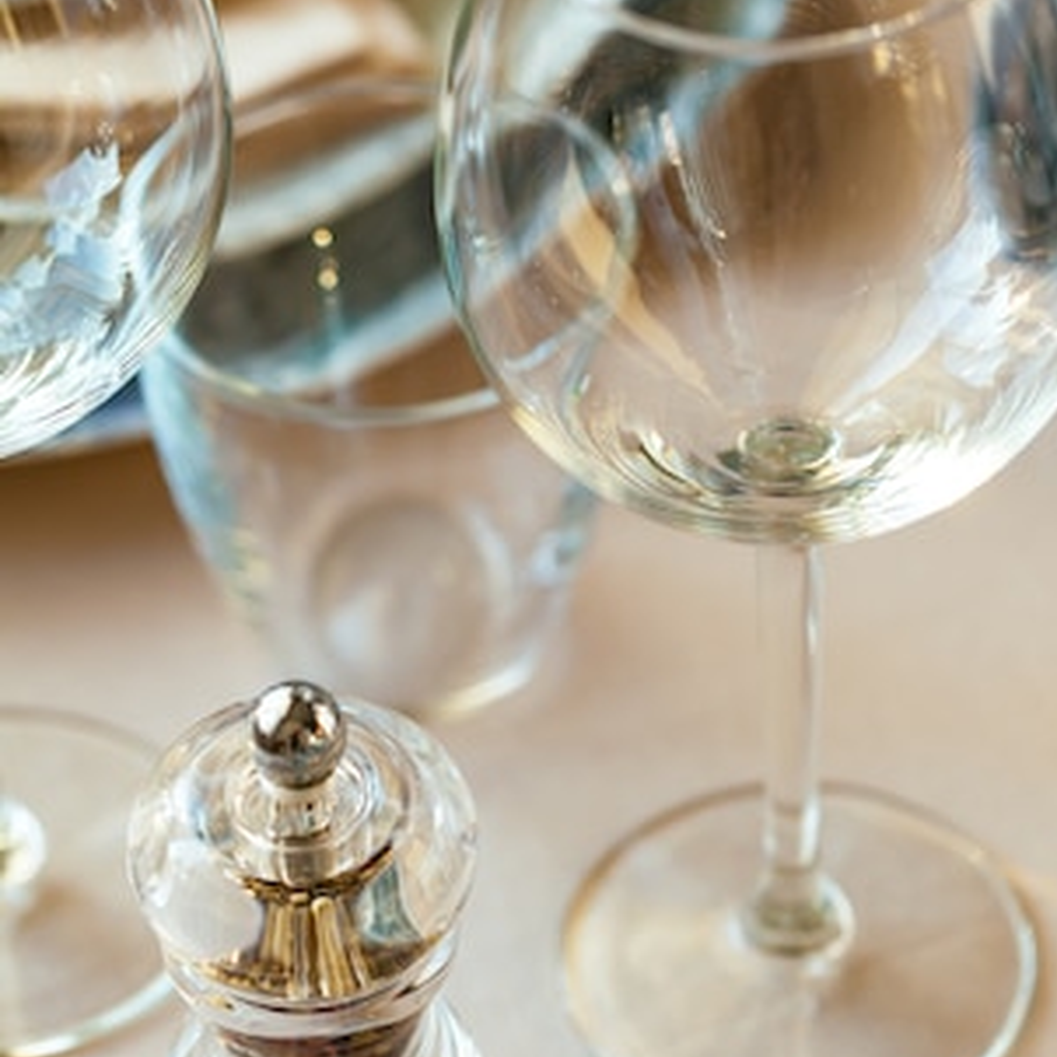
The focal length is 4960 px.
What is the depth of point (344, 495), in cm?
80.0
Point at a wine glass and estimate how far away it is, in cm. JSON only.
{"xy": [785, 327], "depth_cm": 69.6}
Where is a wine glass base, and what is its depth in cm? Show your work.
Pixel: (799, 1006)
Endpoints: (565, 971), (1034, 974)
Apparent size = √((1034 - 565)² + (974 - 971)²) = 469 px
Actual size ≈ 7.2 cm
Distance = focal length · actual size / apparent size = 4960 · 7.2 / 469 = 76.1 cm
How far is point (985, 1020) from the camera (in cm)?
75.0
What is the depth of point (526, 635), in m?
0.805
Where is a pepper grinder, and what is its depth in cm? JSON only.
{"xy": [320, 1048], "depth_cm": 68.4}
